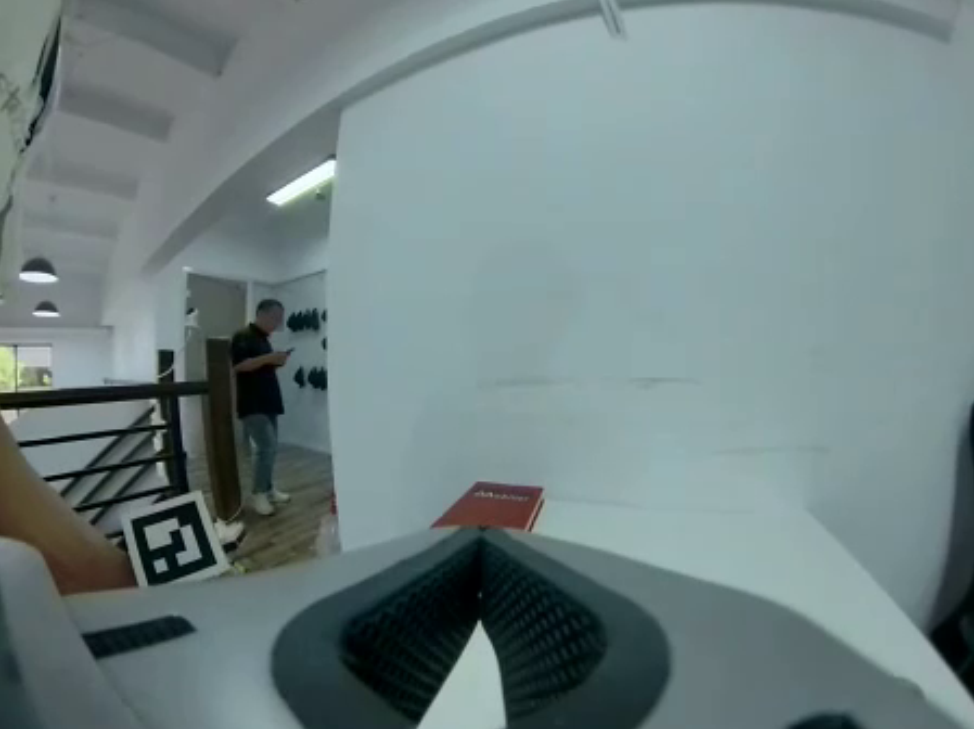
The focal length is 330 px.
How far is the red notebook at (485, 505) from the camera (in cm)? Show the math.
Real size: about 18.6 cm
Edges: (453, 504), (542, 508)
Size in pixels = sqrt((542 - 453)^2 + (508 - 504)^2) = 89 px
Distance from the camera = focal length * real size / size in pixels = 330 * 18.6 / 89 = 69.0 cm
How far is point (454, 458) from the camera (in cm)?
85.5
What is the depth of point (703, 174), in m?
0.573
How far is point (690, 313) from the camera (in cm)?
60.9
